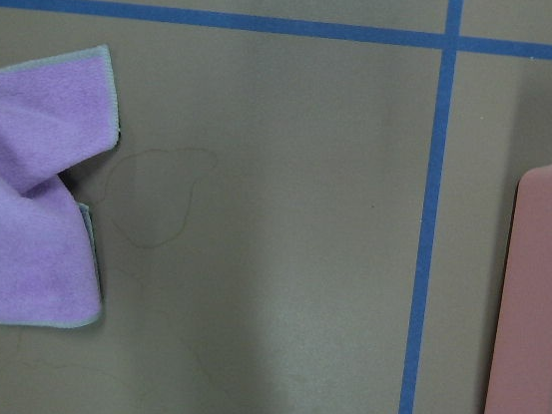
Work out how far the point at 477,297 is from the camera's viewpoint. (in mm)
Maybe 322 millimetres.
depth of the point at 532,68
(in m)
Close to 0.312 metres.
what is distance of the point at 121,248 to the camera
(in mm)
Around 331 millimetres.
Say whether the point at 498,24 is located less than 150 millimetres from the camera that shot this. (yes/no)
No.
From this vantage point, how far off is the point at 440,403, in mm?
I'd say 328 millimetres.
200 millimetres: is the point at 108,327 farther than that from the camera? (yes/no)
Yes.
